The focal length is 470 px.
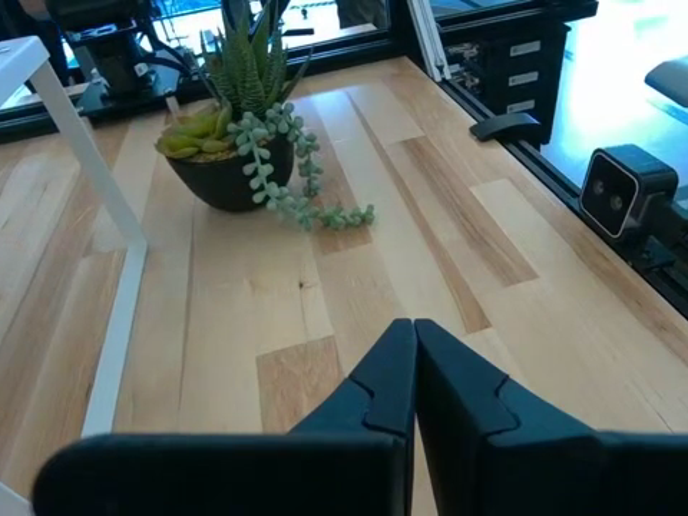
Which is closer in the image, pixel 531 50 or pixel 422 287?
pixel 422 287

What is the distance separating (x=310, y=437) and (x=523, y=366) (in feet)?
0.759

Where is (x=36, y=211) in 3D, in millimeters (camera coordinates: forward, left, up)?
(460, 293, 44)

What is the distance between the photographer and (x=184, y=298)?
330 mm

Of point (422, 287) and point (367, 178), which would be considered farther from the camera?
point (367, 178)

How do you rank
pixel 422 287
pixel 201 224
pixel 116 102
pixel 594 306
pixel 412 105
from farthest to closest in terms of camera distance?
pixel 116 102, pixel 412 105, pixel 201 224, pixel 422 287, pixel 594 306

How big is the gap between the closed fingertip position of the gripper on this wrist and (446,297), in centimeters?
18.6

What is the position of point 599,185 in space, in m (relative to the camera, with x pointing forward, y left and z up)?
(0.286, -0.163, 0.046)

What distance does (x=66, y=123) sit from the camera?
30.8 cm

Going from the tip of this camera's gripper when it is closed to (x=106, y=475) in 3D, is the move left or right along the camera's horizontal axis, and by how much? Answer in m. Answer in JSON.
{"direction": "left", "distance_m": 0.035}

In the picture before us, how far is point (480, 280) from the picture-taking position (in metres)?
0.294

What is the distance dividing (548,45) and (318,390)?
634mm

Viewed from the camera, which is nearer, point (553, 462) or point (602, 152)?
point (553, 462)

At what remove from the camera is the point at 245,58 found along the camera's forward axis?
0.359 metres

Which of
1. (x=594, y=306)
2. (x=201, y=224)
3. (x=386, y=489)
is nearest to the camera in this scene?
(x=386, y=489)

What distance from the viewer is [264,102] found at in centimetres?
36.3

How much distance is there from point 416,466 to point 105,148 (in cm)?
50.8

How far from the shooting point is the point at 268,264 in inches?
13.45

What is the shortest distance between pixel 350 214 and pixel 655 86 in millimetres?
541

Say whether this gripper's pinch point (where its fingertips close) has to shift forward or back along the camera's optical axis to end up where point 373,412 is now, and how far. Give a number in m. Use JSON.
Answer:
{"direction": "back", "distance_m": 0.045}

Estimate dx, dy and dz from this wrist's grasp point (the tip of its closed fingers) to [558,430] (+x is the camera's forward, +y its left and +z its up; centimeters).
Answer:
(-5.3, -1.0, -0.1)

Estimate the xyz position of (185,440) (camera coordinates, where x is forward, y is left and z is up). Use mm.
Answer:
(36, 12, -14)

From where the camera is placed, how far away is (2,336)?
331mm

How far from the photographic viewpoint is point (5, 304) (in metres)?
0.357

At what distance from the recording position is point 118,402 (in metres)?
0.271

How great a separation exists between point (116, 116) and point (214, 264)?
0.377 meters

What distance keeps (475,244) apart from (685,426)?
161 mm
